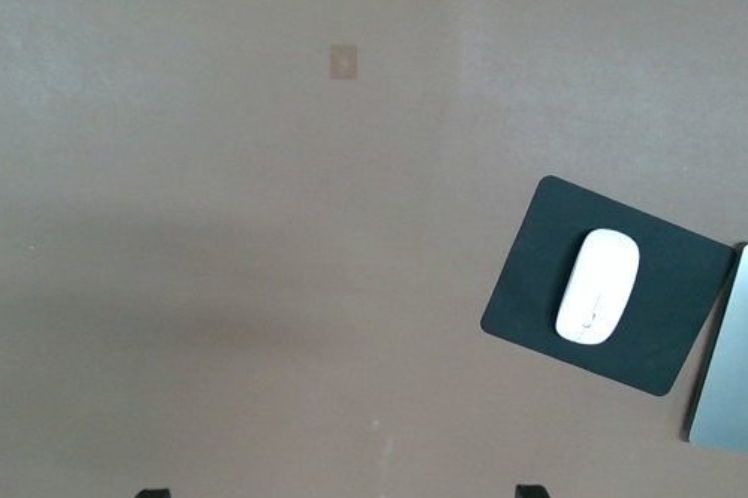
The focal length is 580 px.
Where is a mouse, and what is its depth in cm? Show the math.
Location: (599, 286)
Opposite edges: (580, 343), (617, 232)
Apparent span = √((617 − 580)² + (343 − 232)²) = 117 px
Real span ≈ 11.0 cm
Distance from the camera = focal length × real span / apparent span = 580 × 11.0 / 117 = 54.5 cm
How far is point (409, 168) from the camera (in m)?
0.54
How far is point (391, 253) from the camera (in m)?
0.56
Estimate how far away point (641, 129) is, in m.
0.53
